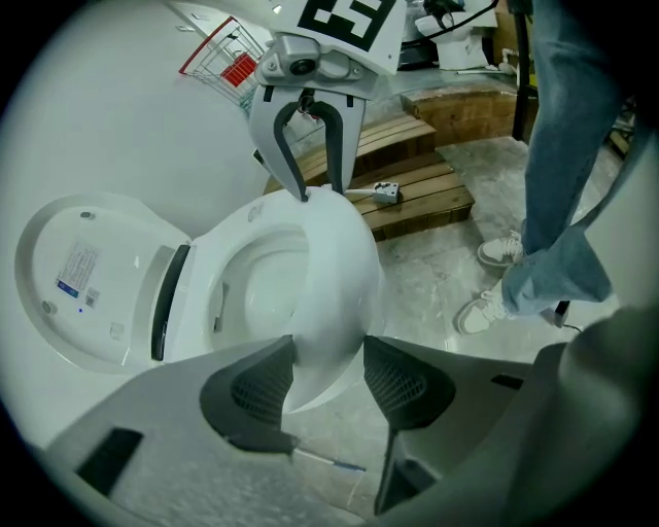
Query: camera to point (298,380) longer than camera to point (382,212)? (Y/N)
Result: N
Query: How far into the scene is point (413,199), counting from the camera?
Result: 53 centimetres
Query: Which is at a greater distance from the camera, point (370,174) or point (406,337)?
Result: point (370,174)
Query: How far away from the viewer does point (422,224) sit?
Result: 53 centimetres
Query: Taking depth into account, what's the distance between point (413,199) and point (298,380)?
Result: 64 centimetres
